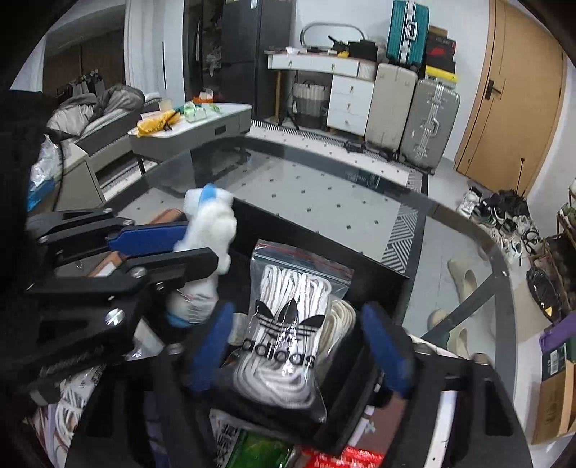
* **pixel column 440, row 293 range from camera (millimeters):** 245
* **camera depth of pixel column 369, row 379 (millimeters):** 89
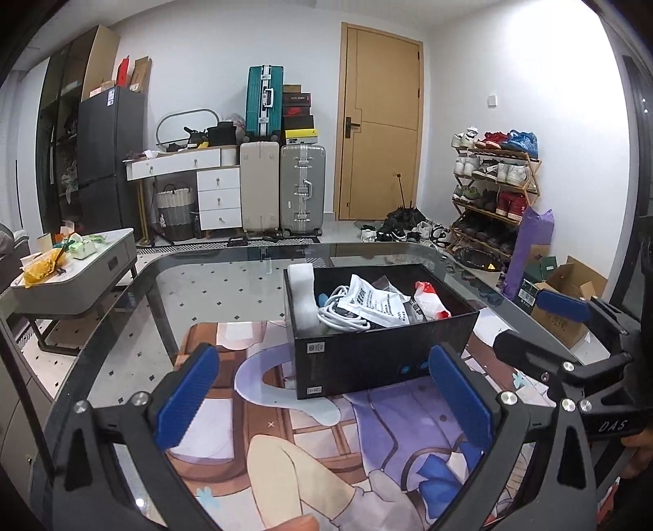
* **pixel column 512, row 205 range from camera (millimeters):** 1174
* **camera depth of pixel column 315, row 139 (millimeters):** 1800
